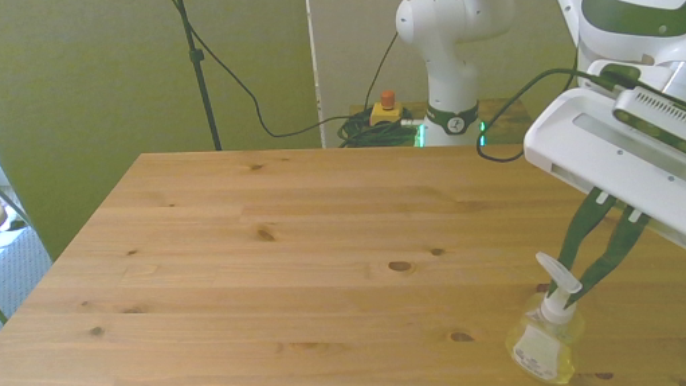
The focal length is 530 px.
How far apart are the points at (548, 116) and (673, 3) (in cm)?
14.1
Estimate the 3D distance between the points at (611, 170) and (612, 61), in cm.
12.7
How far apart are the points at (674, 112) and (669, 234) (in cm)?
10.2
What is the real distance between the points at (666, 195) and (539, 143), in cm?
11.0
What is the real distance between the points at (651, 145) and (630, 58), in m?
0.099
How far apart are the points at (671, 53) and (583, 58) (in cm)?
9.5
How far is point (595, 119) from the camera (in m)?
0.471
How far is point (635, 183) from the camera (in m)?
0.437
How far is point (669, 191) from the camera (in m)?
0.428
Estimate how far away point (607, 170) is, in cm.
44.7
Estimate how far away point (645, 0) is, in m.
0.466
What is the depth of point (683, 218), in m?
0.417
